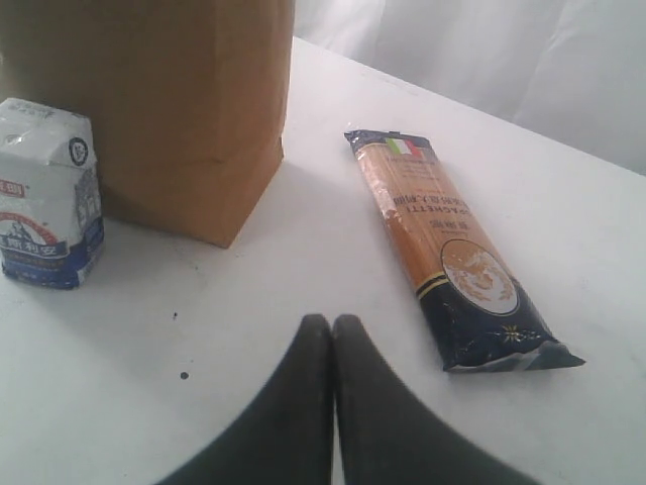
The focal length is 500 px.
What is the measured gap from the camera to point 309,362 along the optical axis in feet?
0.305

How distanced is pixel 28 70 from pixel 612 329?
44.8 centimetres

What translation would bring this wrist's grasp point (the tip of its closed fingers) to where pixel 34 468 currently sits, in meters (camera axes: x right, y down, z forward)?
(-0.130, 0.077, 0.104)

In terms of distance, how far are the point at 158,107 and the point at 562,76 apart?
2.012ft

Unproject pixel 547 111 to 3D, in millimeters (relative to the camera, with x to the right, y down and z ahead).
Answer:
(331, -160, 735)

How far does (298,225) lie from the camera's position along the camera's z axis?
40.3 cm

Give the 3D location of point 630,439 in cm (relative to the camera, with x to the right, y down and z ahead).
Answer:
(19.4, 13.7, 31.5)

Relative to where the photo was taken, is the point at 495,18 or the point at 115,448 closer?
the point at 115,448

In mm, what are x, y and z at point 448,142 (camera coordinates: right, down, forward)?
(151, -92, 592)

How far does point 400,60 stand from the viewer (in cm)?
79.1

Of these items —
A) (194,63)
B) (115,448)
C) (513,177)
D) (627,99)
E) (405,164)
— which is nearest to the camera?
(115,448)

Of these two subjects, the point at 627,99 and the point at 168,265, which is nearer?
the point at 168,265

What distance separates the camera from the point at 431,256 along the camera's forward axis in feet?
1.211

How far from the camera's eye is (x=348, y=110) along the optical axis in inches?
23.60

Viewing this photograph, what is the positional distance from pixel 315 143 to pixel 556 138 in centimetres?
42.5

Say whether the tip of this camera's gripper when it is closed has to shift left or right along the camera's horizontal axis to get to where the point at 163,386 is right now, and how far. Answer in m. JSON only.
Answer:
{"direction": "left", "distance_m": 0.087}

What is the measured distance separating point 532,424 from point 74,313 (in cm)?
28.1

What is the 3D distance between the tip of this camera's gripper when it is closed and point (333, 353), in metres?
0.025

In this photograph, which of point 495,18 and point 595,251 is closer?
point 595,251

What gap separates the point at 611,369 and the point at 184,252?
0.315 m

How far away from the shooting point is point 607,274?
17.81 inches

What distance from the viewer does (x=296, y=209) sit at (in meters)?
0.419

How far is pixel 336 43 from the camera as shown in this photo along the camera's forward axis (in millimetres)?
832

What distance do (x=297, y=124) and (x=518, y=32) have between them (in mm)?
382

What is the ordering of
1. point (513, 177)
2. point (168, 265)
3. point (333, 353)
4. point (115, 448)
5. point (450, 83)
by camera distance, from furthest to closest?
1. point (450, 83)
2. point (513, 177)
3. point (168, 265)
4. point (115, 448)
5. point (333, 353)

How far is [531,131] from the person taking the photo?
681mm

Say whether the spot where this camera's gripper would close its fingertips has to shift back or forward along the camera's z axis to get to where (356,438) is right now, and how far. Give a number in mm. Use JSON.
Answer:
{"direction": "back", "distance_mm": 51}
